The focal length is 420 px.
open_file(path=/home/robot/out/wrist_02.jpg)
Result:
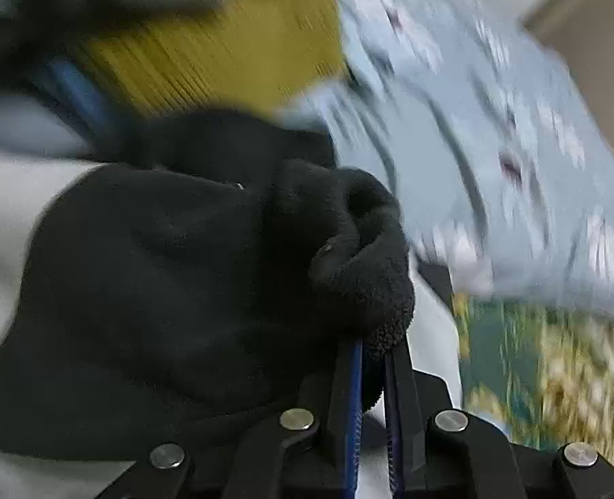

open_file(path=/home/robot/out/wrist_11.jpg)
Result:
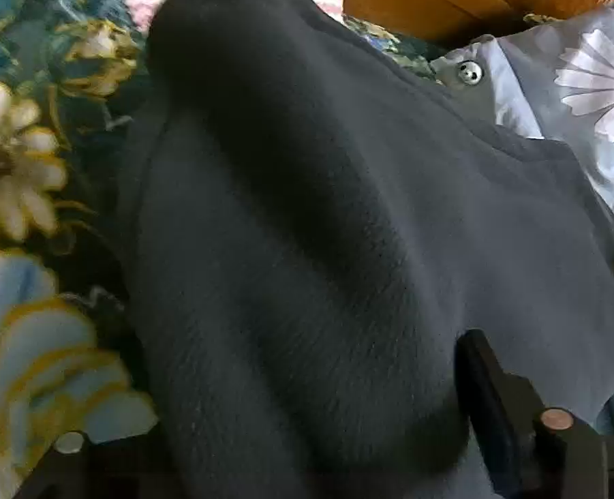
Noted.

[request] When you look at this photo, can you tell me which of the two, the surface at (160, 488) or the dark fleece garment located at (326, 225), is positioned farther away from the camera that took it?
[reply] dark fleece garment located at (326, 225)
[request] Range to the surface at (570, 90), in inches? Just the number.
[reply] 17.8
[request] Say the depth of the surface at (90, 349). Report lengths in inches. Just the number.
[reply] 6.7
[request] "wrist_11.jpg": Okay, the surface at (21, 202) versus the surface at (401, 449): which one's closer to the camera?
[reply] surface at (401, 449)
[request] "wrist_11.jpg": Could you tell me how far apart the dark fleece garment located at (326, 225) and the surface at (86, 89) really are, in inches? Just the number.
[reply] 8.1
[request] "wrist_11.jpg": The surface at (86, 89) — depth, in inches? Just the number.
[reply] 8.4
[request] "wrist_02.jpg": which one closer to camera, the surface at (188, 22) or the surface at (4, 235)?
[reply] surface at (4, 235)
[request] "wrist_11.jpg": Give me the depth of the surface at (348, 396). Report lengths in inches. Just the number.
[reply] 3.2
